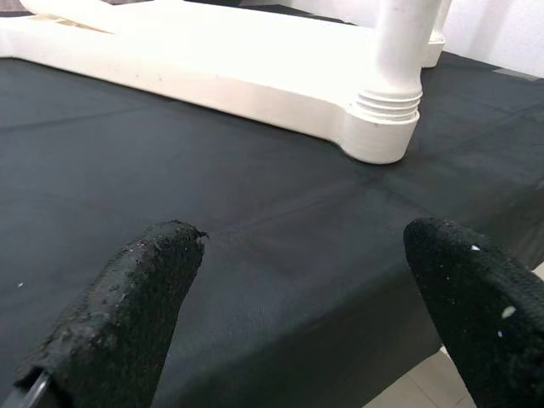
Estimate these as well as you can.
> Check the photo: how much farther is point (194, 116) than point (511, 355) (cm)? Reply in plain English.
With point (511, 355) set to zero depth, point (194, 116) sits at 25.2 centimeters.
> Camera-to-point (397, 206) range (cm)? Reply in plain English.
The camera is separated from point (397, 206) by 22.5 centimeters.
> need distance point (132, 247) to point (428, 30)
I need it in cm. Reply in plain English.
The Euclidean distance from point (132, 247) to point (428, 30) measures 22.9 centimeters.
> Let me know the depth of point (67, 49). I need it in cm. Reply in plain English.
The estimated depth of point (67, 49) from the camera is 38.7 centimeters.
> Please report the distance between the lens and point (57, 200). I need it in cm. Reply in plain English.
The estimated depth of point (57, 200) from the camera is 20.6 centimeters.
